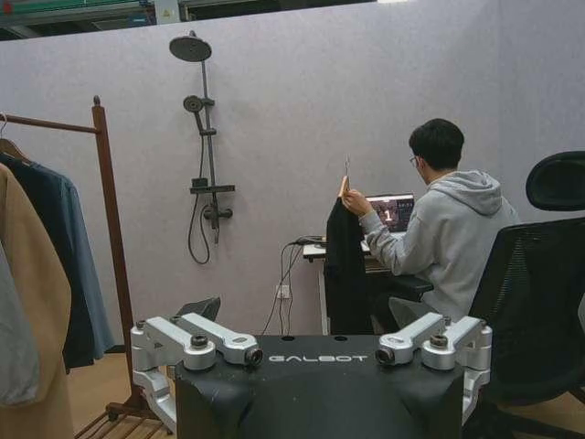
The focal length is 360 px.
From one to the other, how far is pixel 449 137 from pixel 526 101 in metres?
0.925

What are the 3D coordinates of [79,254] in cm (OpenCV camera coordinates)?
(-68.3, 10.7, 116.1)

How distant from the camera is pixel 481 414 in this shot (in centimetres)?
133.5

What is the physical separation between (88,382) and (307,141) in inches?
80.58

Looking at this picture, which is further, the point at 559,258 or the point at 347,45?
the point at 347,45

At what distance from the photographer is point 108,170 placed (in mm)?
1574

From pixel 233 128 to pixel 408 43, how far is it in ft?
3.938

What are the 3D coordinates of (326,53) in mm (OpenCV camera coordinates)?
(235, -1051, 2220)

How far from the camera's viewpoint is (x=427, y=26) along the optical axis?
7.069 ft

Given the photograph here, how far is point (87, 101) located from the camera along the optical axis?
238.4cm

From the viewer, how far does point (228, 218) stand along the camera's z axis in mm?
2388

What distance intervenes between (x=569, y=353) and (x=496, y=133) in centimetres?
146.8

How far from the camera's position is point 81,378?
7.433 ft

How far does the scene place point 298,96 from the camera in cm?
226.5

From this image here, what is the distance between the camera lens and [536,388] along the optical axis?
1.063 meters

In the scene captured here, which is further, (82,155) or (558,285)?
(82,155)
